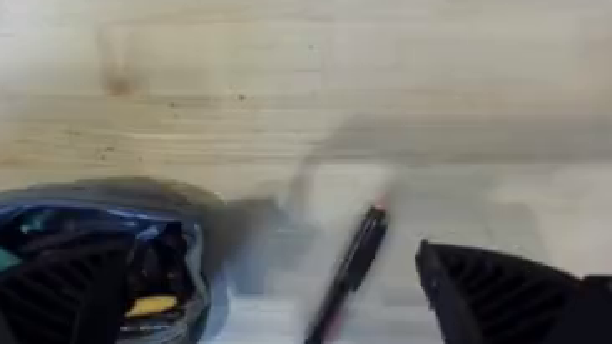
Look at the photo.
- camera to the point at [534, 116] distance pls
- roughly 382 millimeters
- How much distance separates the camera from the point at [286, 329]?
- roughly 392 millimeters
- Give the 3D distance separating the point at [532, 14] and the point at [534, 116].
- roughly 62 millimeters
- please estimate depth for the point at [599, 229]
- roughly 381 millimeters
